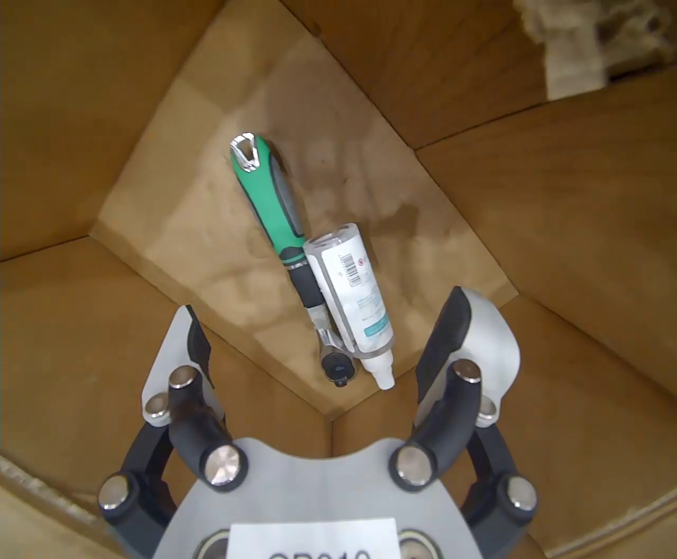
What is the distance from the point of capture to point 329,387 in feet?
0.850

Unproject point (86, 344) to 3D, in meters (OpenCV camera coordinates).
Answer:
(-0.156, 0.038, 0.163)

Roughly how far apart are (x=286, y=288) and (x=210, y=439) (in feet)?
0.517

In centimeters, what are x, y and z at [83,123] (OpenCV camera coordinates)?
(-14.1, -9.5, 13.8)

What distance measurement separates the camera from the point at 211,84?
0.166m

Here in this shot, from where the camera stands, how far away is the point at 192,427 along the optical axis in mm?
67

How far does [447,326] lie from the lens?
3.69 inches

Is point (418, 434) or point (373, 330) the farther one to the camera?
point (373, 330)

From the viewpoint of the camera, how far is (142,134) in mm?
181

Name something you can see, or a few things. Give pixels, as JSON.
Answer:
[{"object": "box", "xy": [530, 210]}]

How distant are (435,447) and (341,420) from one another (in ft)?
0.757

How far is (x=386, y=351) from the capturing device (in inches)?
7.67

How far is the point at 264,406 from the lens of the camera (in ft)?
0.759

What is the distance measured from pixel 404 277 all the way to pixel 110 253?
25.1cm

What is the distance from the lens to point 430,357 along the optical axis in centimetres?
9.7

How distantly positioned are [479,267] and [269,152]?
186mm

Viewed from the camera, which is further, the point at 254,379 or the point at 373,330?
the point at 254,379

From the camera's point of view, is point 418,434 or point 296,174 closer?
point 418,434
